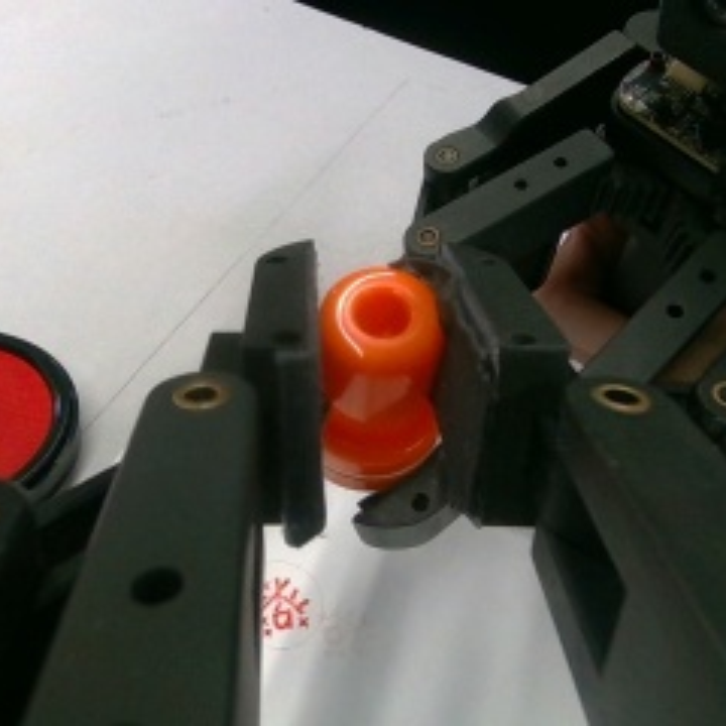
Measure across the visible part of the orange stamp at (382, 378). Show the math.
Real size ≈ 3.6 cm
Edges: (382, 267), (382, 488)
Size in the image = 488 - 267 = 221 px
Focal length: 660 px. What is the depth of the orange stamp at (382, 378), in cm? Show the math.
Depth = focal length × real size / size in the image = 660 × 3.6 / 221 = 10.8 cm
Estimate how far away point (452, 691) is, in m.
0.170
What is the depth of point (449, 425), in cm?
10.0
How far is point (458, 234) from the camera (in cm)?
13.8
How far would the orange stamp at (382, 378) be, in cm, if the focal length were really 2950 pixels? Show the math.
Depth = focal length × real size / size in the image = 2950 × 3.6 / 221 = 48.1 cm
